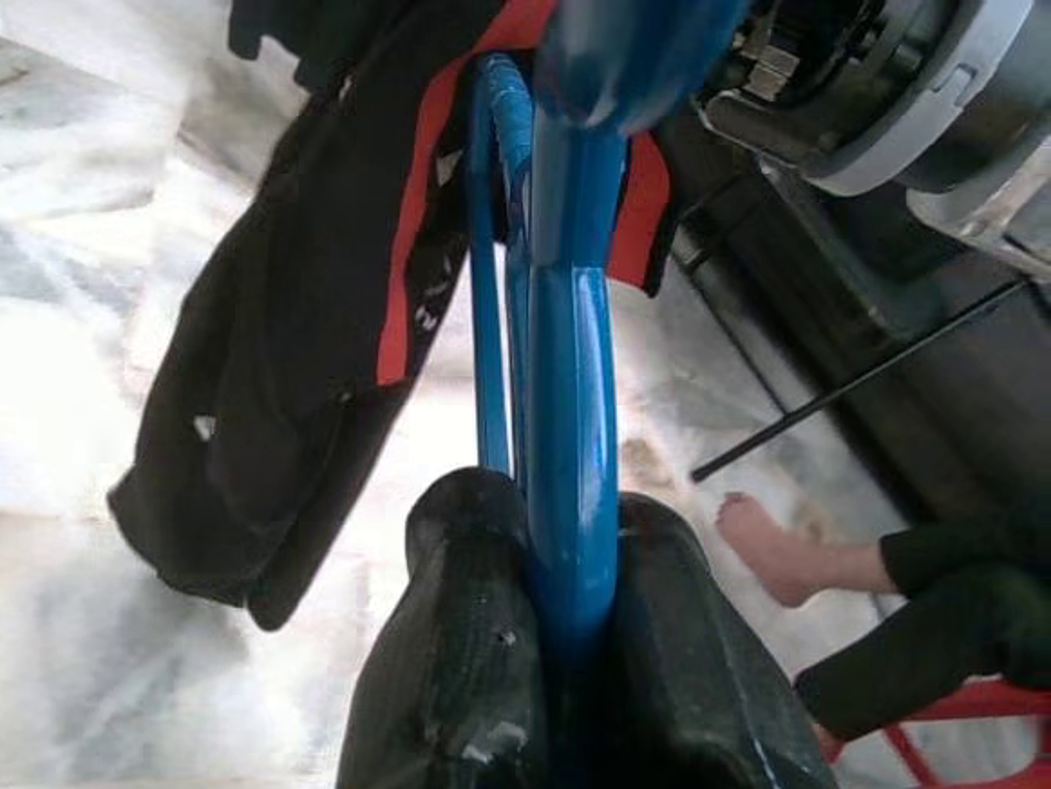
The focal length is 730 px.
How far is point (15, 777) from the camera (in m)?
0.640
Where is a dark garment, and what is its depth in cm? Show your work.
Location: (972, 578)
Edge pixels: (908, 532), (949, 693)
Size in the image = sqrt((949 - 908)^2 + (693 - 532)^2) = 166 px
True size ≈ 19.5 cm
Distance = focal length * true size / size in the image = 730 * 19.5 / 166 = 85.8 cm
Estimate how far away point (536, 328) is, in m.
0.069
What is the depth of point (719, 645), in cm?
6.2
